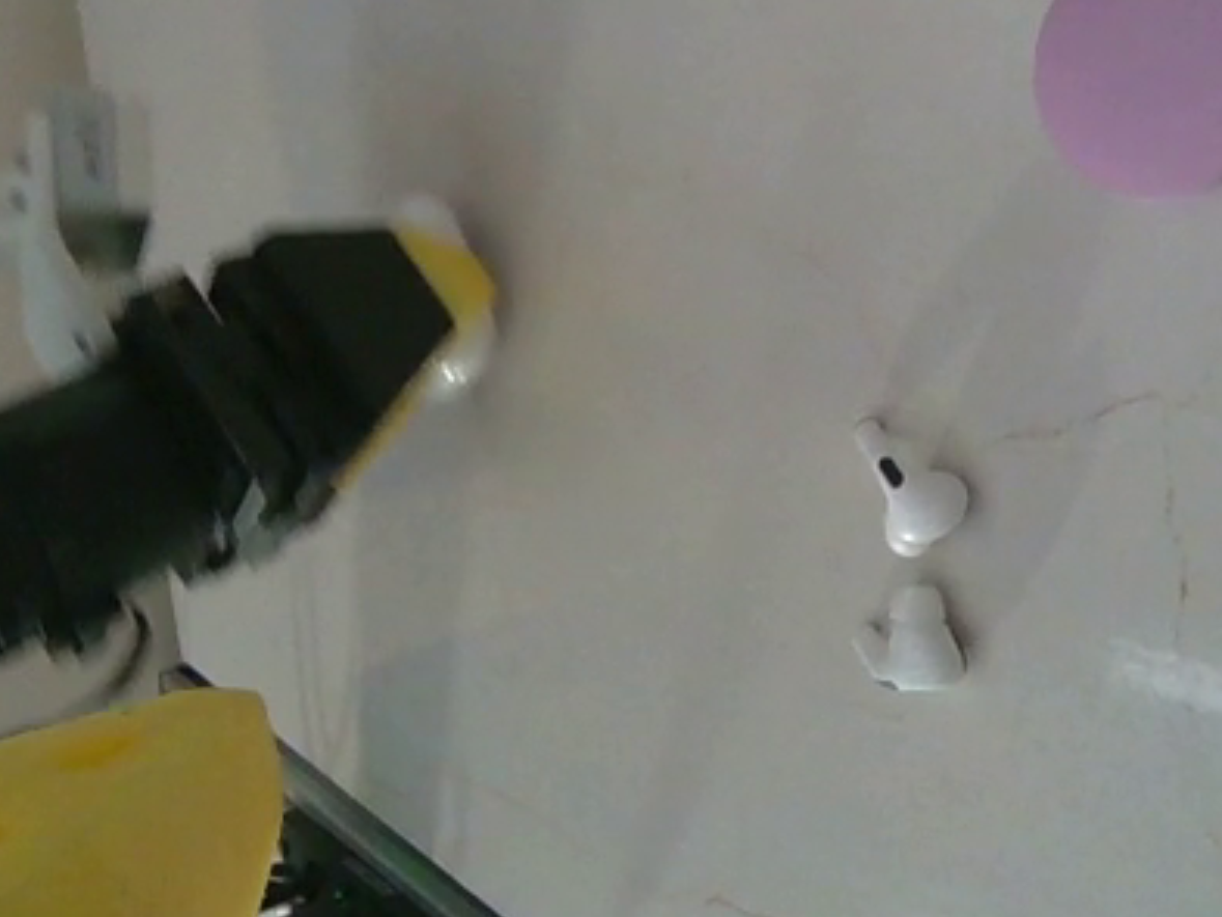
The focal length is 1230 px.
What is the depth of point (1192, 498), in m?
0.21
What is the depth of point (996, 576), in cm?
25.2
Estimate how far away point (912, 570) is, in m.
0.27
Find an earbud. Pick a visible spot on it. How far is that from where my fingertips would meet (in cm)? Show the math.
Where the fingertips would meet: at (767, 750), depth ≈ 9.4 cm
Earbud: at (912, 654), depth ≈ 25.7 cm
Forward = object depth - fingertip depth = 25.7 - 9.4 = 16.3 cm
Right of the fingertips ≈ 3.3 cm
Down from the fingertips ≈ 3.8 cm
Total distance = sqrt(forward^2 + right^2 + down^2) = sqrt(16.3^2 + 3.3^2 + 3.8^2) = 17.1 cm
